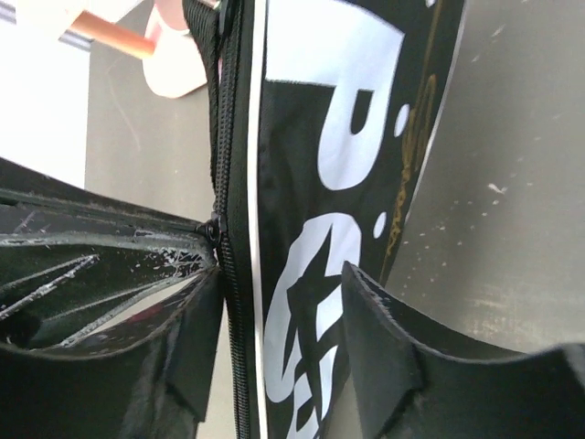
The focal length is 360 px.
Pixel (183, 414) is at a depth of 9.1 cm.
The segment joining pixel (74, 120) and pixel (117, 229) has a length of 84.1 cm.
The distance of pixel (56, 314) from pixel (455, 61) is about 31.6 cm.
Given pixel (117, 229) and pixel (74, 120), the farther one from the lens is pixel (74, 120).
The estimated depth of pixel (455, 61) from the camera is 28.8 cm.
Along the camera's viewing axis, pixel (47, 279) is 10.9 cm out.
The Euclidean distance from pixel (190, 275) to pixel (183, 414) measures 4.7 cm.
From the lens, pixel (56, 314) is about 11.8 cm away.
